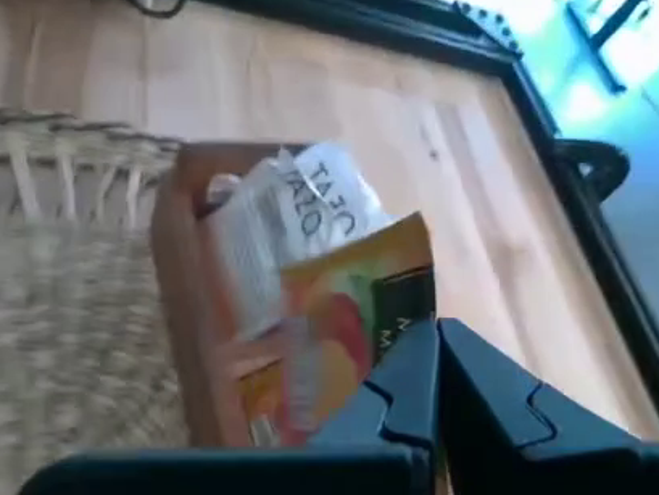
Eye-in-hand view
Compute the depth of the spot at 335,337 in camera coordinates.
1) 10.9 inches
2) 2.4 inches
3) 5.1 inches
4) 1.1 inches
3
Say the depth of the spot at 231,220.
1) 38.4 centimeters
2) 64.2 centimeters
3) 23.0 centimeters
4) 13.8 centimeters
3
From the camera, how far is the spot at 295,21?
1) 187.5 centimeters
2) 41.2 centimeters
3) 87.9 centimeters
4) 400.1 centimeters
2
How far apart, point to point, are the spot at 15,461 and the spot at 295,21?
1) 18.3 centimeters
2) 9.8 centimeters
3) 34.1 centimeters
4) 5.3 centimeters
3
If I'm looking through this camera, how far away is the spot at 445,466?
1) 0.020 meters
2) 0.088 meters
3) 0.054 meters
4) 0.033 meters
2
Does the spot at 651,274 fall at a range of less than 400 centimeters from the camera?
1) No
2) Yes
2
